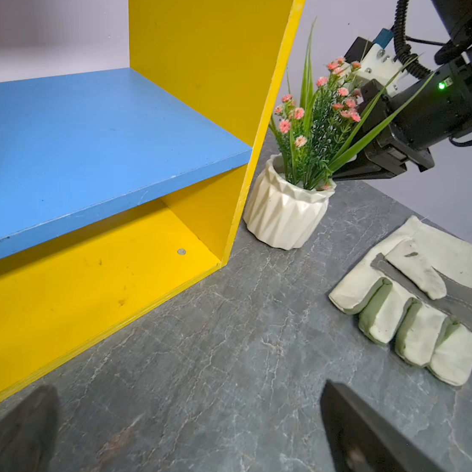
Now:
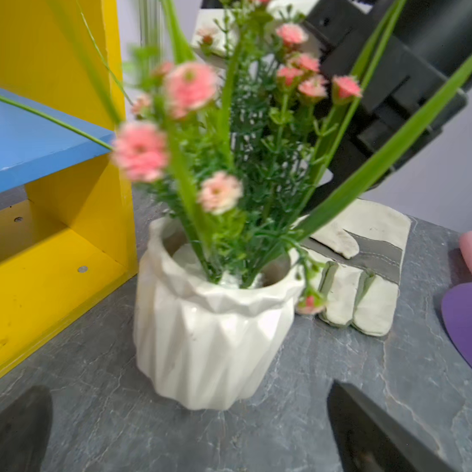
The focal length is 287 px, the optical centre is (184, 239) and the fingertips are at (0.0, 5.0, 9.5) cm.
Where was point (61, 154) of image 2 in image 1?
[211, 166]
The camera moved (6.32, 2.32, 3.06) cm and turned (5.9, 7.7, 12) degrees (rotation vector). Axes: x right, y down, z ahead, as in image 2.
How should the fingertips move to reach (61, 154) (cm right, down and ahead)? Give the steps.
In image 1: (211, 166)
Lens distortion: small
With the camera's turn undone = (211, 166) rotated by (-5.9, -7.7, -12) degrees = (160, 197)
Disparity in x = 160 - 61 = 99 px
Pixels from centre = 160 - 184 = -24 px
Depth = (focal length * move right - pixels from centre * move ahead) / disparity = (287 * 6.32 - (-24) * 3.06) / 99 = (1813.84 - (-73.44)) / 99 = 1887.28 / 99 = 19.1 cm
Right of the camera ≈ -8.2 cm
Down from the camera ≈ -5.3 cm
From the fingertips = (right, down, depth) - fingertips = (-8.2, -5.3, 19.1) - (0.0, 5.0, 9.5) = (-8.2, -10.3, 9.6) cm
Between the fingers? no
